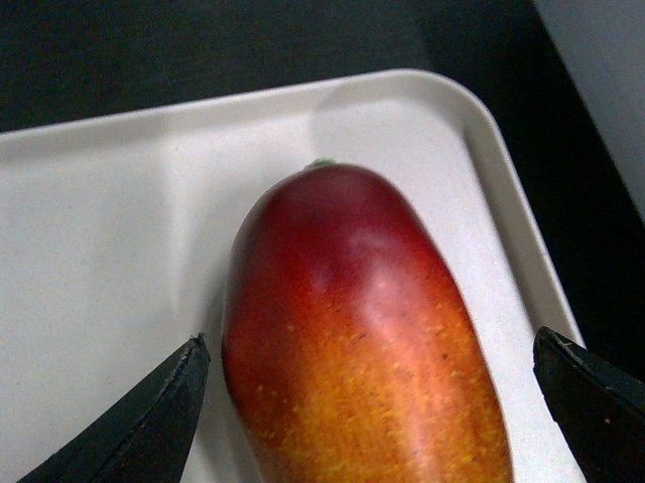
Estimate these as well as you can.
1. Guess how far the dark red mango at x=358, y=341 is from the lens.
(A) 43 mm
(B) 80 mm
B
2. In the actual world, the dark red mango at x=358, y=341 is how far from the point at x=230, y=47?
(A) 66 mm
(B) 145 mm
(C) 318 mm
B
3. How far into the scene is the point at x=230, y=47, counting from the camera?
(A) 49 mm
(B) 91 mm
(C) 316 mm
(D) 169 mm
D
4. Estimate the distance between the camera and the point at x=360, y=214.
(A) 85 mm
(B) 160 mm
A
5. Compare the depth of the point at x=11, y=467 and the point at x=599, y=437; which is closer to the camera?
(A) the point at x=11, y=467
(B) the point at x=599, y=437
B
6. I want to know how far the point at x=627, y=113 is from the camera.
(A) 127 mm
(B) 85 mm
A
